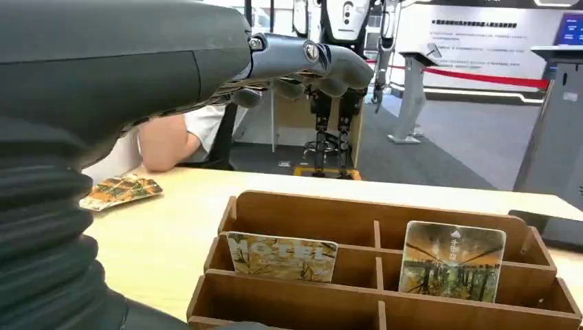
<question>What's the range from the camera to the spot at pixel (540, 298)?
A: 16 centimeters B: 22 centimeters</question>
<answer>A</answer>
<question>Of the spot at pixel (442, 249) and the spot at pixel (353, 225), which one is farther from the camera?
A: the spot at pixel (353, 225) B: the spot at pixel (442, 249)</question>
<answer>A</answer>
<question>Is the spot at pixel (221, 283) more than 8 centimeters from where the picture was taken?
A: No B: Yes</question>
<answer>B</answer>
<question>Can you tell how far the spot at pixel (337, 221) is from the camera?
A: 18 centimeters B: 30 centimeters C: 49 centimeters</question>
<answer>A</answer>
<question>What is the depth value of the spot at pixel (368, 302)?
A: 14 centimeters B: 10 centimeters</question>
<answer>A</answer>
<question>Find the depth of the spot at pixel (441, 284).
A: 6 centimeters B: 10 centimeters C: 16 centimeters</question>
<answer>C</answer>
